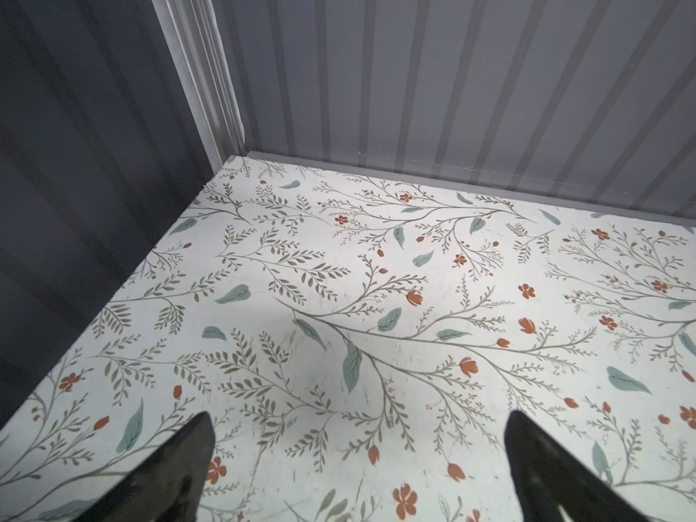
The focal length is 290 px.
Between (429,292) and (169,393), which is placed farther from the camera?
(429,292)

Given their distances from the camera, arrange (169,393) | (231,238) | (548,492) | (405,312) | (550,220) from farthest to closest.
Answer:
1. (550,220)
2. (231,238)
3. (405,312)
4. (169,393)
5. (548,492)

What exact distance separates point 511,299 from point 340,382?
18.4 cm

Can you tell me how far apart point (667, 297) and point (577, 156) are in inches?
7.31

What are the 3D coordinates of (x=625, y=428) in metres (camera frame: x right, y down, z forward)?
(0.211, 0.119, 0.214)

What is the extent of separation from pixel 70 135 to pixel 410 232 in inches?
13.11

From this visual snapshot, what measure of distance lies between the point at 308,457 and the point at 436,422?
9.5 cm

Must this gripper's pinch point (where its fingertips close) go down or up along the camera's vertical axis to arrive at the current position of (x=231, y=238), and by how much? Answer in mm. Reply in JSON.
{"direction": "up", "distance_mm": 74}

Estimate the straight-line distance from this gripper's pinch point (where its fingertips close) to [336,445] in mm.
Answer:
135

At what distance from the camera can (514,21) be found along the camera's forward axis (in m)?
0.296

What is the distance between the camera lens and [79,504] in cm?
18.8

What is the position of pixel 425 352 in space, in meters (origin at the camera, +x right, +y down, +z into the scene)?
(0.067, 0.074, 0.251)

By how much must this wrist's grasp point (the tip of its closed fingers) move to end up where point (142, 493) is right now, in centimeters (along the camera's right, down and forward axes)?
(-4.8, -0.3, -2.8)

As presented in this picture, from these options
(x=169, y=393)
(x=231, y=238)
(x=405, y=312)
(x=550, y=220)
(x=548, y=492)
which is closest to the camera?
(x=548, y=492)

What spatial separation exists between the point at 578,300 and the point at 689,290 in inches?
5.00

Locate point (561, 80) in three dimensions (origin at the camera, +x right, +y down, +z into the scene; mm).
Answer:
(241, -190, 321)

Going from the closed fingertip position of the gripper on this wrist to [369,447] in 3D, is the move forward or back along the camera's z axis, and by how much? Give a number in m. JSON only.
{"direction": "forward", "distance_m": 0.114}

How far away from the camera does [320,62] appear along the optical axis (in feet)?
1.204

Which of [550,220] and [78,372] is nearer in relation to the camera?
[78,372]

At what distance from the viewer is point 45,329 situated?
0.272 meters

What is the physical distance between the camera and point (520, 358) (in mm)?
248

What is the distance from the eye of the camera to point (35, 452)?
0.675 feet

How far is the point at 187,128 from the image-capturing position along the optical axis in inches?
15.72

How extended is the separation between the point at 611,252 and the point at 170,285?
475 millimetres

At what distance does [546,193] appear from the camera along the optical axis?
418mm

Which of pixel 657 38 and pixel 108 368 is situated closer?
pixel 108 368

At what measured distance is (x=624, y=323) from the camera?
0.882 ft
